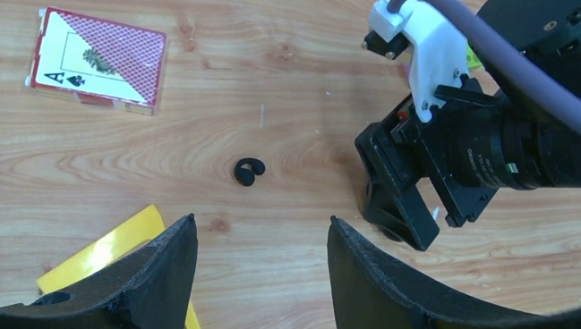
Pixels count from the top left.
> Does the spot at pixel x=130, y=166 lie beyond 65 centimetres of the camera? (yes/no)
No.
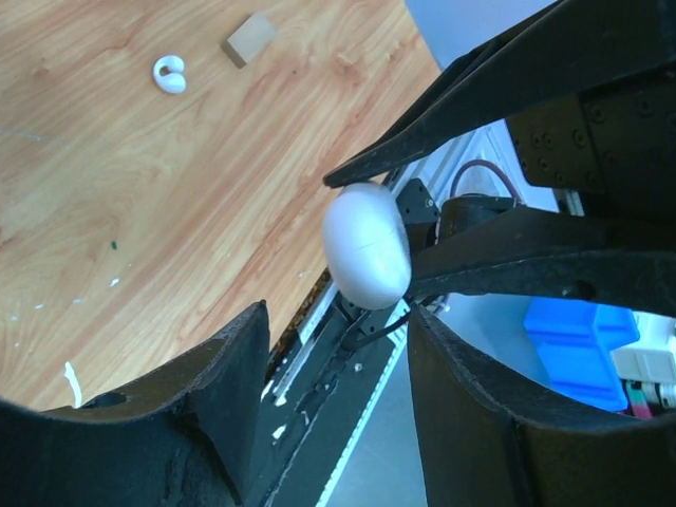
> Does the spot at pixel x=22, y=404 lie beyond 50 centimetres of the camera? (yes/no)
No.
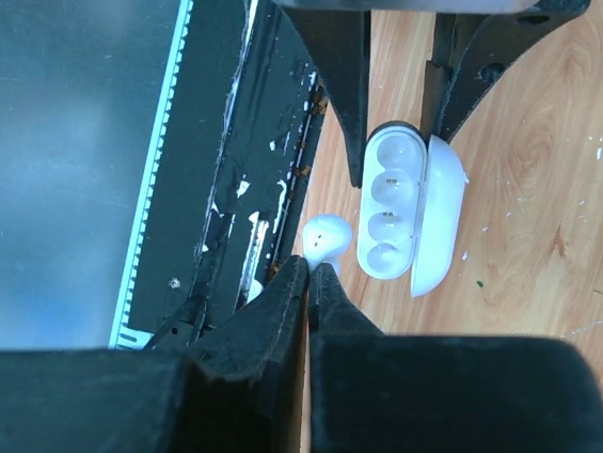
> Does the spot at pixel x=310, y=96 lie beyond 26 centimetres of the camera? (yes/no)
Yes.
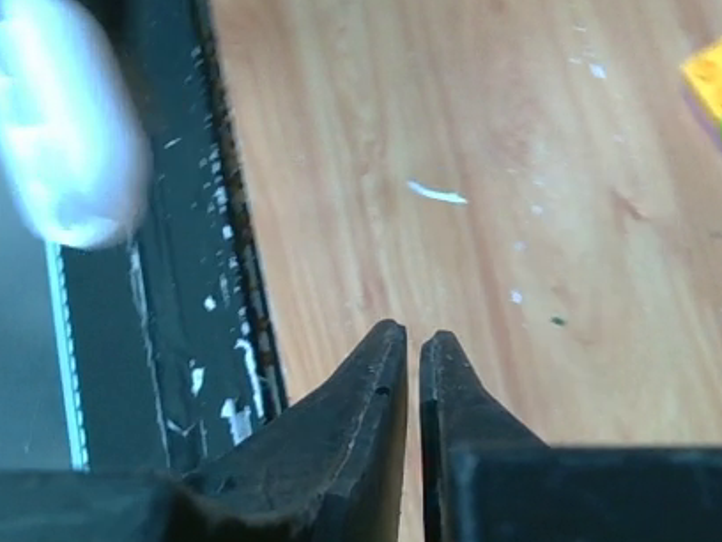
> Does the spot at pixel x=384, y=80 lie beyond 32 centimetres of the camera? (yes/no)
Yes.
